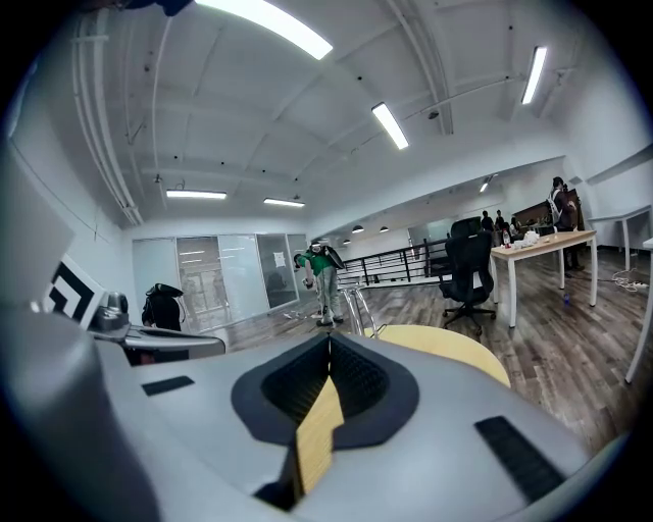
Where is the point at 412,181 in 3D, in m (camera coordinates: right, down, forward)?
(2.037, -1.820, 3.244)

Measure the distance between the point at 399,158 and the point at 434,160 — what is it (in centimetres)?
85.9

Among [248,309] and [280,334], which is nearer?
[280,334]

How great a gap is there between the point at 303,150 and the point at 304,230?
120.55 inches

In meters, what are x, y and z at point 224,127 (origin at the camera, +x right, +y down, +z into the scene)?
(-1.881, -2.366, 2.005)

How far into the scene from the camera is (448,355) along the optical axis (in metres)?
0.312

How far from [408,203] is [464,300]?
3112mm

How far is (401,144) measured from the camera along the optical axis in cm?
218.9

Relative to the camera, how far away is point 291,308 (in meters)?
4.196

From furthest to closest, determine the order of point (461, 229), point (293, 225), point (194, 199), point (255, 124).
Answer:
1. point (293, 225)
2. point (194, 199)
3. point (255, 124)
4. point (461, 229)

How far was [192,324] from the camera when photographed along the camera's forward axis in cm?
278.8

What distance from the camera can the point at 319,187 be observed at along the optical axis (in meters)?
4.880

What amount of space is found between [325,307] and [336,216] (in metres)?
3.314

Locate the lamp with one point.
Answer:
(360, 308)

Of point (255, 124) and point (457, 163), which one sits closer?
point (255, 124)

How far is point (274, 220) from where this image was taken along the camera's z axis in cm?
499.0

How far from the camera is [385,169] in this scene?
3617 millimetres

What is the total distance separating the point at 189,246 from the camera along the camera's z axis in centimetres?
309.5
